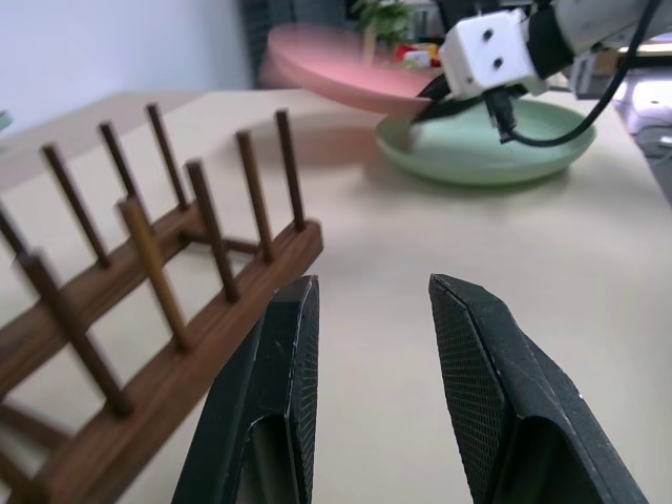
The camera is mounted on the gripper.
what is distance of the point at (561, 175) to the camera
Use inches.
13.7 inches.
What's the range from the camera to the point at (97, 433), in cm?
16.5 centimetres.
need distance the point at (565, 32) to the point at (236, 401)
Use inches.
13.3 inches.
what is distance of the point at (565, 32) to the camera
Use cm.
29.0 centimetres.
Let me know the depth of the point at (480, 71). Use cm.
28.9 centimetres.
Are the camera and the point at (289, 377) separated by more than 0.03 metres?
Yes.
